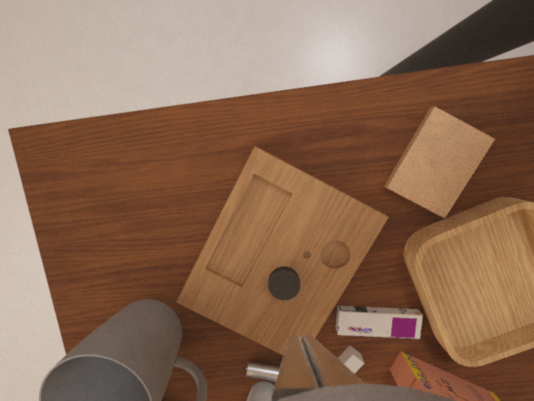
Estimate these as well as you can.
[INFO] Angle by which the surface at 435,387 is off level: 90°
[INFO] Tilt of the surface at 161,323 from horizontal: 84°
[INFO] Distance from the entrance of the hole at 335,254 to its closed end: 0.3 in
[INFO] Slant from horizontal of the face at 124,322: 85°
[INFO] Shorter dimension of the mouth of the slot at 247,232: 1.8 in
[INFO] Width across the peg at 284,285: 1.3 in
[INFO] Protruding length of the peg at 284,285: 0.4 in
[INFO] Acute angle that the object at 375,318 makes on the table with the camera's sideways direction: 2°
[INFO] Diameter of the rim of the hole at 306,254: 0.3 in
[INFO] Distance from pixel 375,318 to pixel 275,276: 4.8 in
